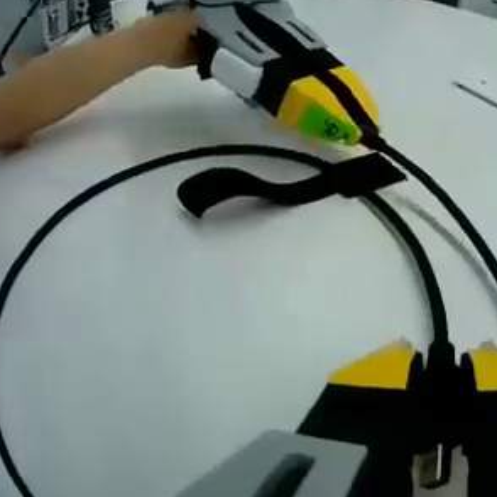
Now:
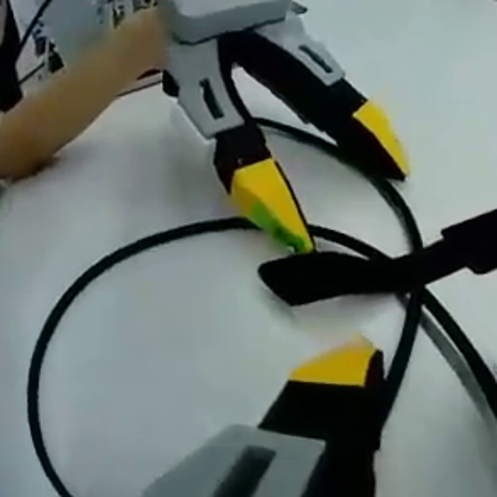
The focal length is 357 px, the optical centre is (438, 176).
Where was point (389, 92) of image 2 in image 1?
hidden
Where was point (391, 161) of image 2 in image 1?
moved
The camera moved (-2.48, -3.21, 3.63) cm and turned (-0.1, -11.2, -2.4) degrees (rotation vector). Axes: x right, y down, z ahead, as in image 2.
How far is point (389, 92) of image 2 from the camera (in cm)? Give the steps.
Match in image 1: hidden, so can't triangulate
Depth by eye: about 32.8 cm
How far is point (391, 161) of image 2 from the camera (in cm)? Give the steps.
Match in image 1: it moved, so can't triangulate
Depth by eye: about 20.5 cm
